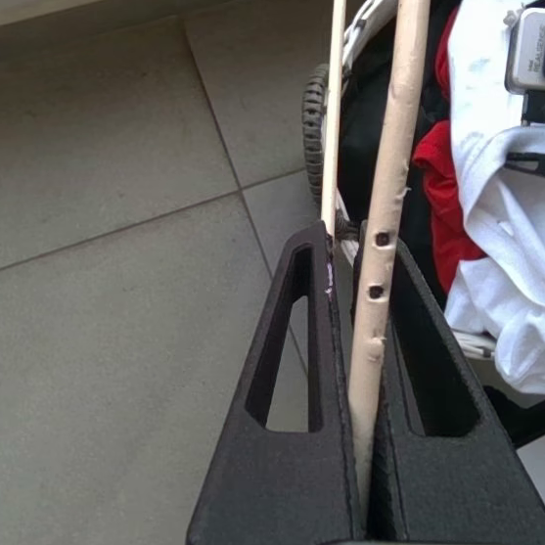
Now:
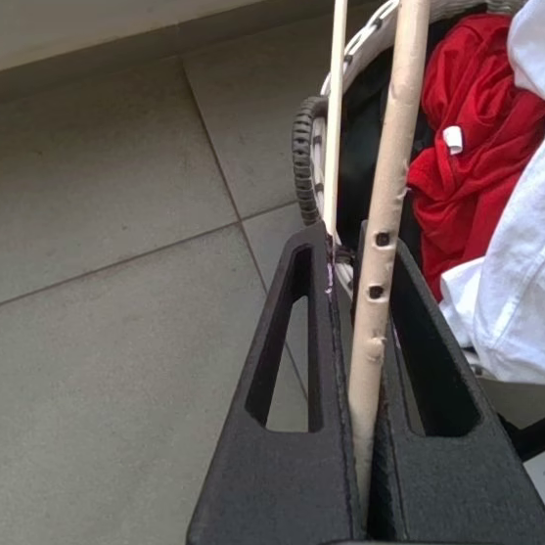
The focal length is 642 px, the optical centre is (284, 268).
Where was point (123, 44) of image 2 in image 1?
[121, 2]
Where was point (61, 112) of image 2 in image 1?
[55, 72]
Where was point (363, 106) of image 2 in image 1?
[374, 73]
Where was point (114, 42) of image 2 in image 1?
[112, 0]
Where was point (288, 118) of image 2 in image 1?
[294, 85]
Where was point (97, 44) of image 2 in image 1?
[93, 1]
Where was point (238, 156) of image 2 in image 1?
[239, 122]
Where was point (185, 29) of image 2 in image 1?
out of view
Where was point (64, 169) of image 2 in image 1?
[58, 133]
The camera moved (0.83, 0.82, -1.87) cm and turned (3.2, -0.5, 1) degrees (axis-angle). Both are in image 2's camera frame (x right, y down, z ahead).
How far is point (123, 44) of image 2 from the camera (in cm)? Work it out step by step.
Same point in image 1: (121, 2)
Lens distortion: small
Without the rotation = (121, 2) rotated by (-3.2, 0.5, -1) degrees = (126, 46)
Shift in x = 126 - 123 = 3 px, too small to triangulate
Estimated depth: about 76.7 cm
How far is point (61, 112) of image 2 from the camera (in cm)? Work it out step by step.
Same point in image 1: (55, 72)
Lens distortion: small
Without the rotation = (55, 72) rotated by (-3.2, 0.5, -1) degrees = (62, 115)
Shift in y = 115 - 112 = 3 px, too small to triangulate
Estimated depth: about 79.5 cm
